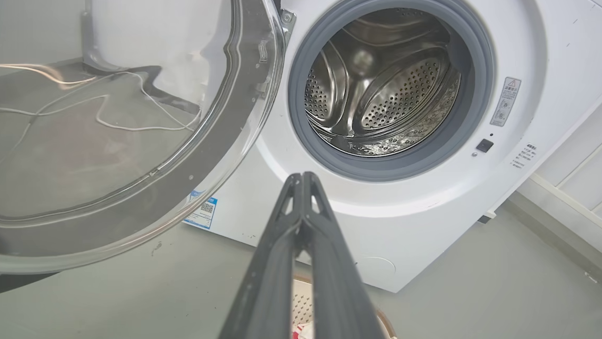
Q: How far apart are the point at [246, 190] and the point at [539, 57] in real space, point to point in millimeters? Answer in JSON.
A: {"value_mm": 563}
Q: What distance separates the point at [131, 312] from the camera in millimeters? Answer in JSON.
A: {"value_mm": 487}
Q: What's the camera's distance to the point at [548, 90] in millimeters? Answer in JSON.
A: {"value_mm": 381}
